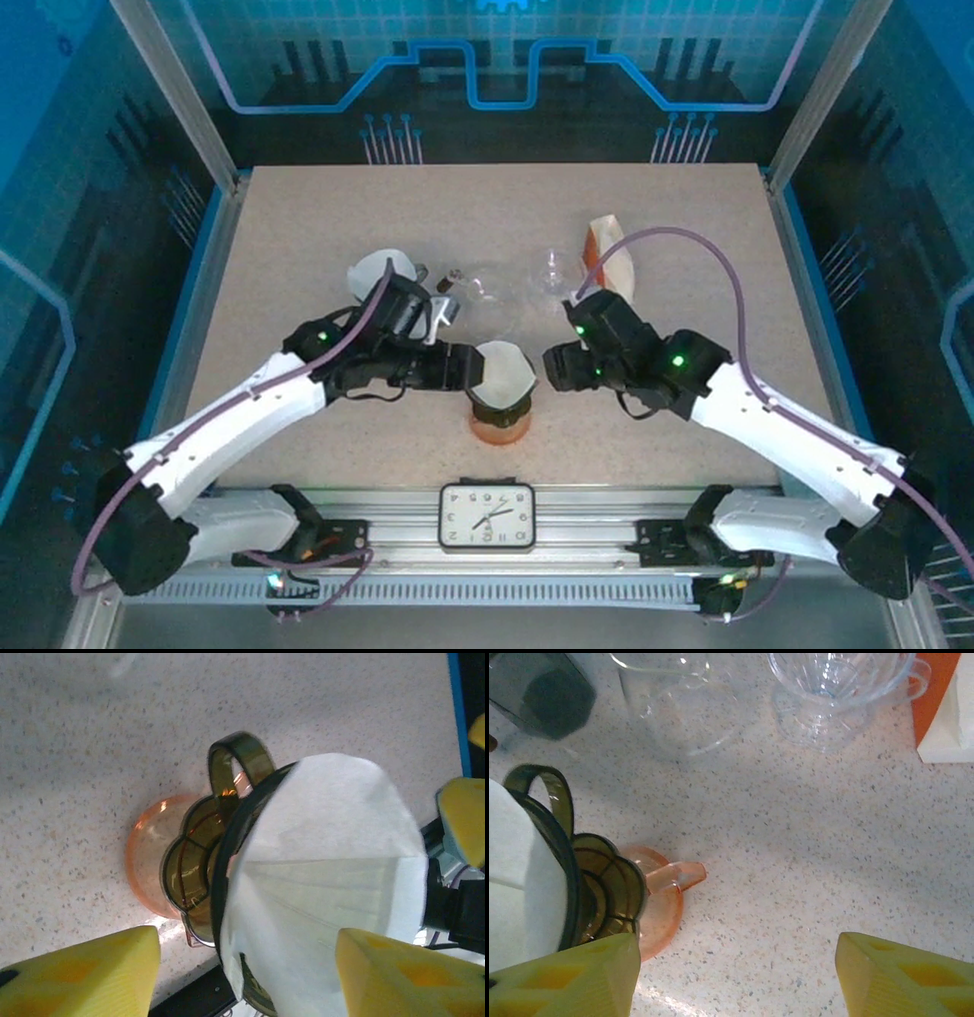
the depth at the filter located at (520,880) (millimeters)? About 99mm from the camera.
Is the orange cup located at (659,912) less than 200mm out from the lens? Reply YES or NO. NO
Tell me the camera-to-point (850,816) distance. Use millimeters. It's 270mm away.
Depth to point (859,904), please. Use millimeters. That's 255mm.
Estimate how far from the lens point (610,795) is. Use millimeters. Estimated at 300mm.
